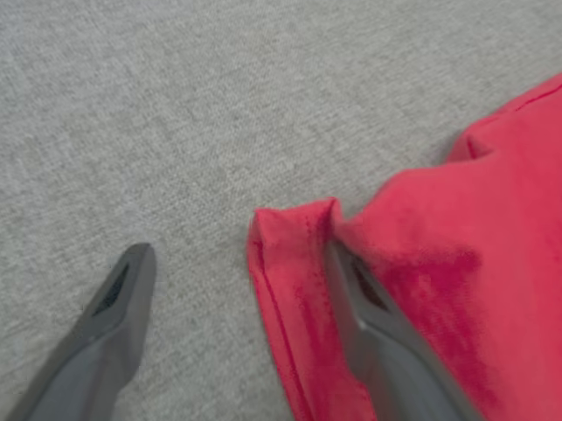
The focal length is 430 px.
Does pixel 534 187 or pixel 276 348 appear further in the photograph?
pixel 534 187

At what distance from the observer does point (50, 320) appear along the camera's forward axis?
8.8cm

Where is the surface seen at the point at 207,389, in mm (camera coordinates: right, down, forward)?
(-16, 39, 90)

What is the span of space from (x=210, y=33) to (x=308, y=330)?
10.2cm

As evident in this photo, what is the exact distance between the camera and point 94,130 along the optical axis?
113mm

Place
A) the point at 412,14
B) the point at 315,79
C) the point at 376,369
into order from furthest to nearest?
the point at 412,14 > the point at 315,79 > the point at 376,369

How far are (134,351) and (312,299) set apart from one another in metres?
0.042

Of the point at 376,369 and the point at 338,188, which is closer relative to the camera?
the point at 376,369

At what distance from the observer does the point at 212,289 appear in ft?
0.331

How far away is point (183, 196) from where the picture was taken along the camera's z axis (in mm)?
111

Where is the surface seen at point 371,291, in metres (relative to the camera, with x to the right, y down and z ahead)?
(0.018, 0.016, 0.087)

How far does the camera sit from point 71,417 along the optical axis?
64 mm

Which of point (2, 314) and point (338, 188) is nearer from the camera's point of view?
point (2, 314)

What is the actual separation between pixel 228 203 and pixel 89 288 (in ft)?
0.132

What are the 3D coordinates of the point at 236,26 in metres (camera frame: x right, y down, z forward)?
(-0.015, -0.063, 0.148)

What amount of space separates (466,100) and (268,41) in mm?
72

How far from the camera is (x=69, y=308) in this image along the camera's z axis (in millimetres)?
90

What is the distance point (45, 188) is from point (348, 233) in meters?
0.074

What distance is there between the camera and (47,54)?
12.2cm

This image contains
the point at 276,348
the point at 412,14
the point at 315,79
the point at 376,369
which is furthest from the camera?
the point at 412,14

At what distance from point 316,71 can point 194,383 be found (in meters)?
0.106

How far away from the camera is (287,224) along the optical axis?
104 millimetres

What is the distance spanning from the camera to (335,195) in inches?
4.84
